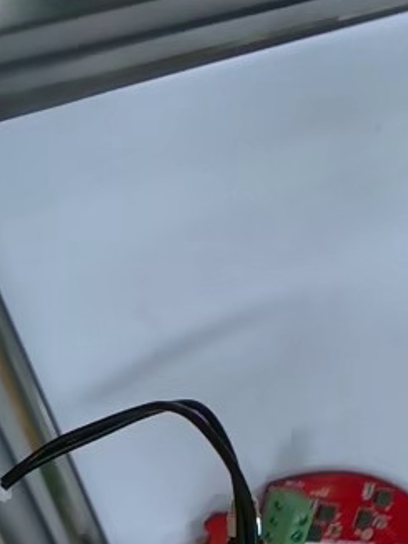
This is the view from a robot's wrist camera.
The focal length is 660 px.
What's the distance from my viewpoint to the spot at column 137, row 122 in m? 0.155 m or so.
How far is the spot at column 22, row 368 from me, looking through this camera in m? Estimated at 0.164 m.
What's the range from the camera to the spot at column 278, row 456 in m? 0.187 m from the camera.
What's the as-the-crow-flies distance from the spot at column 137, row 122 to the spot at column 92, row 526 in m? I get 0.109 m.
Judge whether the spot at column 92, row 526 lies more than 0.1 m away from the camera. Reply YES or NO. YES
From where this photo was taken, how far away is the spot at column 115, row 242 in m? Depth: 0.161 m.
depth from camera for the spot at column 97, row 117
(Unit: m) Around 0.153 m.
How far is the spot at column 215, row 288 from me, looking through this camera in m? About 0.169 m.
